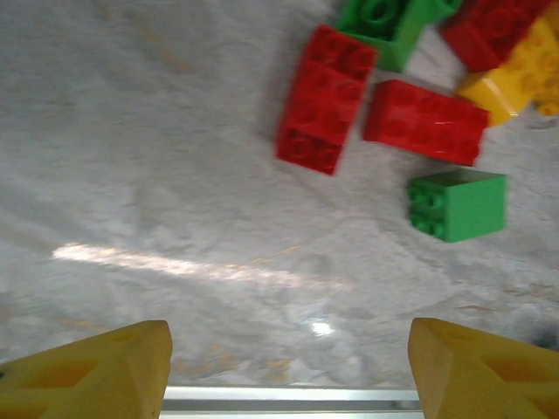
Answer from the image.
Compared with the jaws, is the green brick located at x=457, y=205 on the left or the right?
right
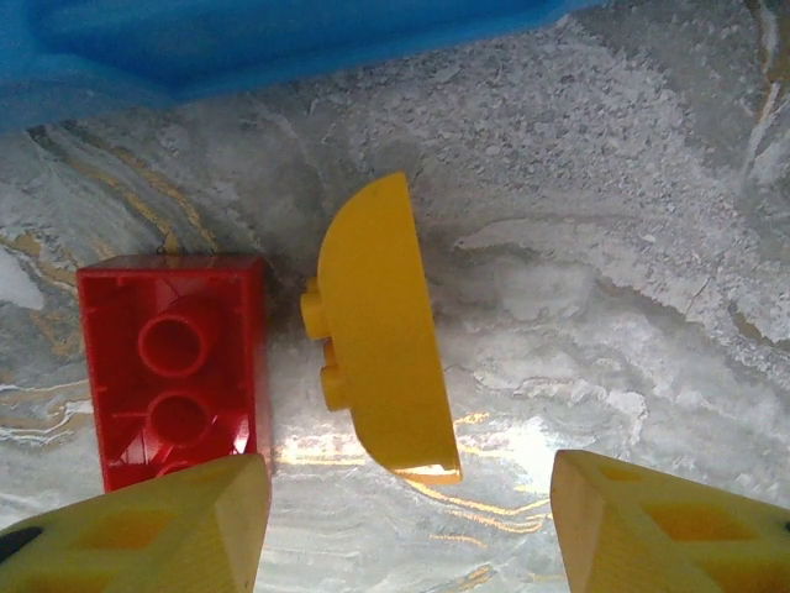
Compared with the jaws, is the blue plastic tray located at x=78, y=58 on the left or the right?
left
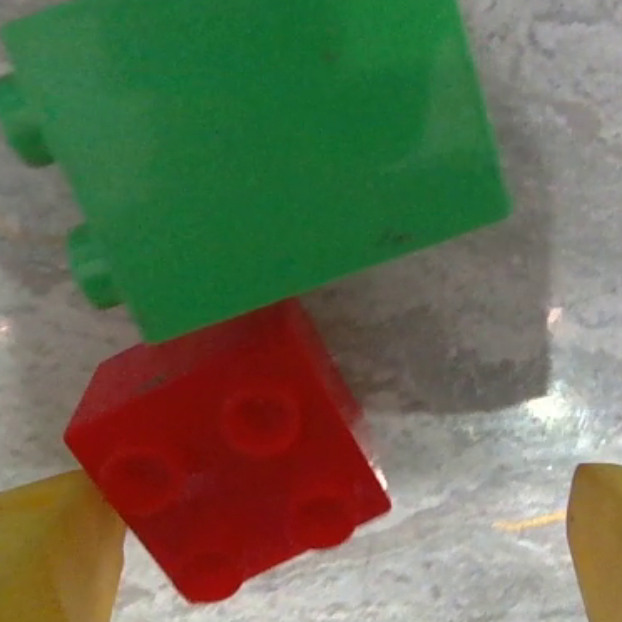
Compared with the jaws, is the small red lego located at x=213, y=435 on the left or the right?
left
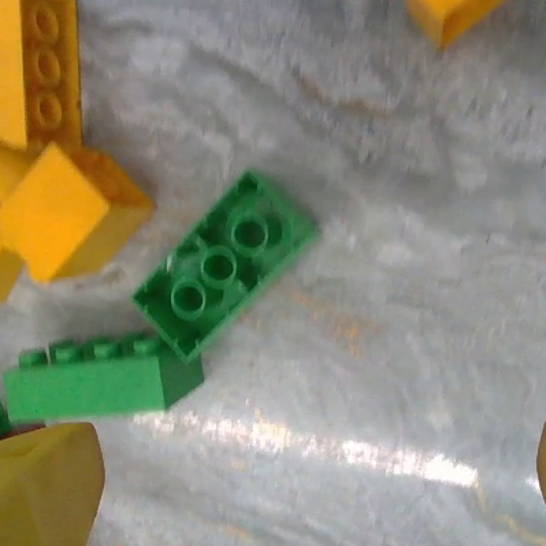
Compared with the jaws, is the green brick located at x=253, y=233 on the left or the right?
left
